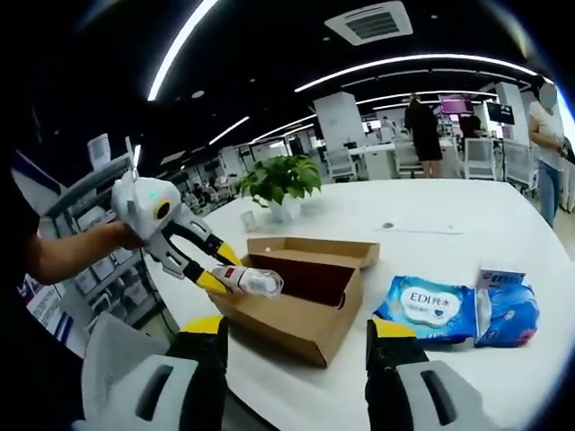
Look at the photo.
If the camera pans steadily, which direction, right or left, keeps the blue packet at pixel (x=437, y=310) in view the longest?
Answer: Right
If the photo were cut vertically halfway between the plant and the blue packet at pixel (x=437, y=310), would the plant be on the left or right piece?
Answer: Left
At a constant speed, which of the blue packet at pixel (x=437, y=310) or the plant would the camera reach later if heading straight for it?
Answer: The plant
